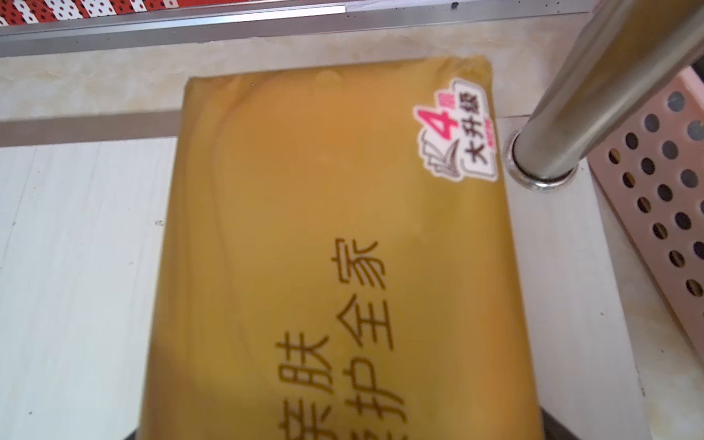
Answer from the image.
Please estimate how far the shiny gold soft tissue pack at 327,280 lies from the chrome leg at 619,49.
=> approximately 9.9 centimetres
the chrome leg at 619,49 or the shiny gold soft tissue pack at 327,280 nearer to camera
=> the shiny gold soft tissue pack
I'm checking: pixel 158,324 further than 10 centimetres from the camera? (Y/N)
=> N
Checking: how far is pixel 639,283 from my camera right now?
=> approximately 20.2 centimetres
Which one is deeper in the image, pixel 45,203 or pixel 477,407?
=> pixel 45,203
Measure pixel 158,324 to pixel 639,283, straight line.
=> approximately 24.5 centimetres
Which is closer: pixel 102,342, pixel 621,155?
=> pixel 102,342
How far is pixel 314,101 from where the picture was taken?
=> approximately 8.4 centimetres
